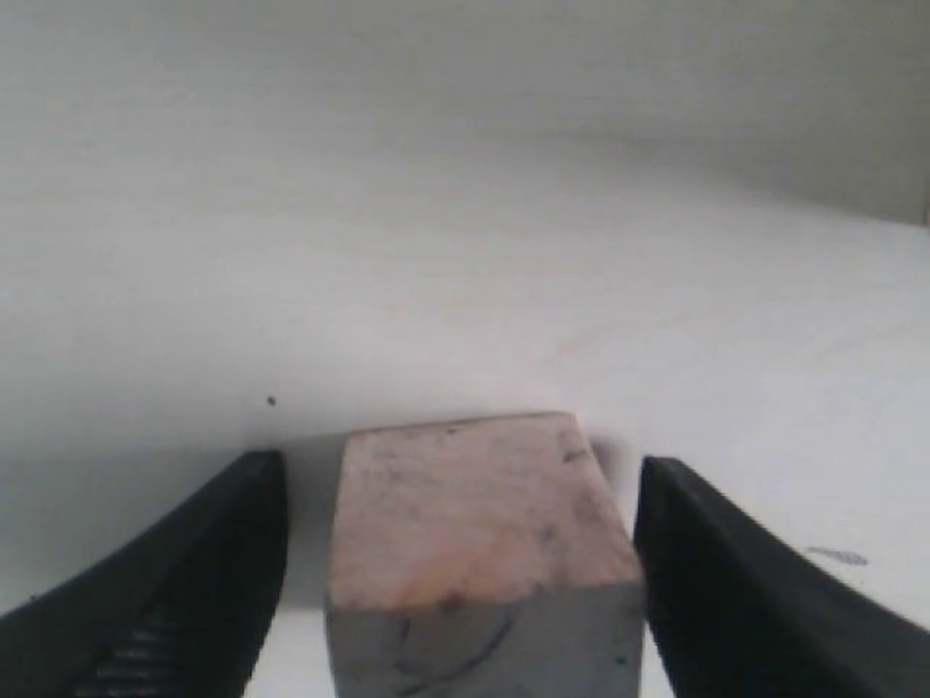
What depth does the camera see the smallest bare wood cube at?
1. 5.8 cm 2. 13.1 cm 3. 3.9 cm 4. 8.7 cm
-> 4
